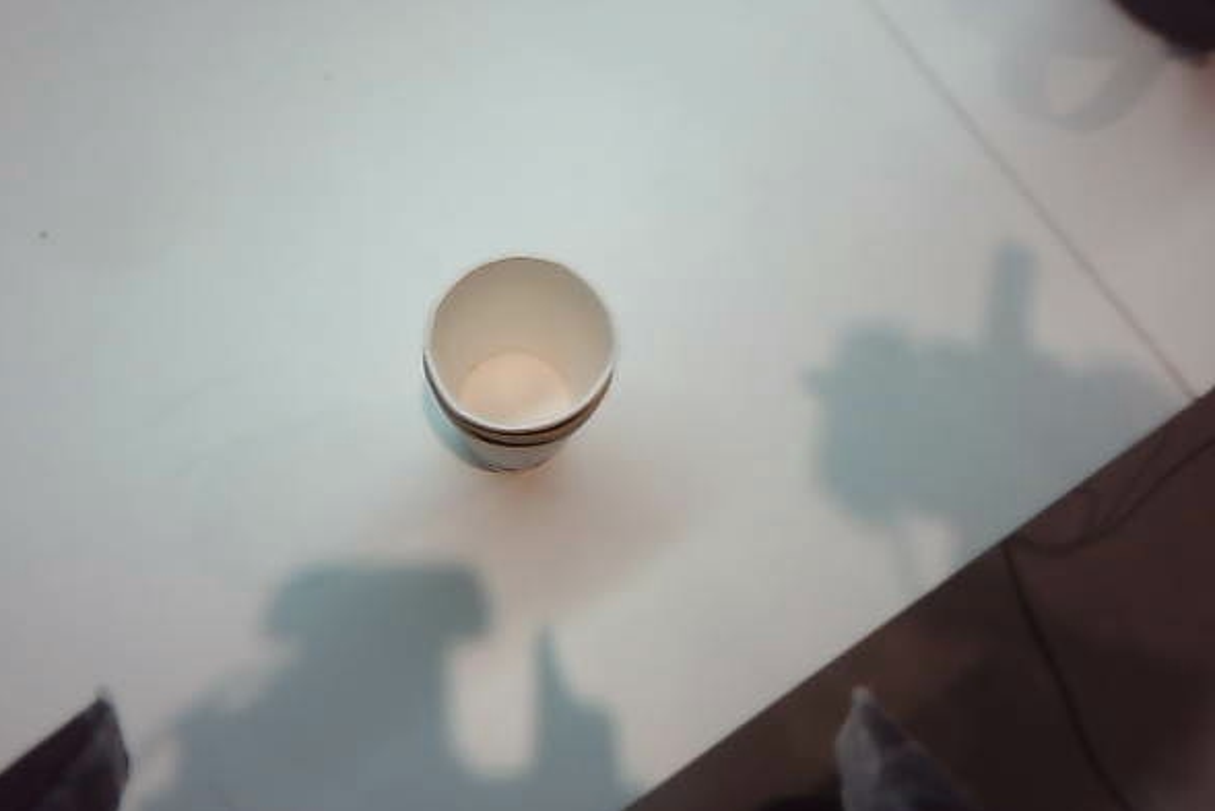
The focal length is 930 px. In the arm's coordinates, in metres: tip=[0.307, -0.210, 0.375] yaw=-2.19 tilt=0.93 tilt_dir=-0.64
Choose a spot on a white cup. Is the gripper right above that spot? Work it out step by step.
White cup: pixel (520, 335)
Going straight down, the gripper lands at: (513, 775)
Gap right in the picture ≈ -0.005 m
Gap up in the picture ≈ 0.181 m
Picture right, in the arm's axes = (cos(yaw), sin(yaw)) = (cos(-2.19), sin(-2.19)) = (-0.580, -0.814)
Picture up, in the arm's axes = (-sin(yaw), cos(yaw)) = (0.814, -0.580)
Move = gap right · picture right + gap up · picture up = -0.005 · (-0.580, -0.814) + 0.181 · (0.814, -0.580) = (0.150, -0.101) m
New position = tip + move = (0.307, -0.210) + (0.150, -0.101) = (0.457, -0.311) m
Distance to move = √(0.150² + (-0.101)²) = 0.181 m
Lined up (within 0.02 m)? 0.181 ≥ 0.02, so no
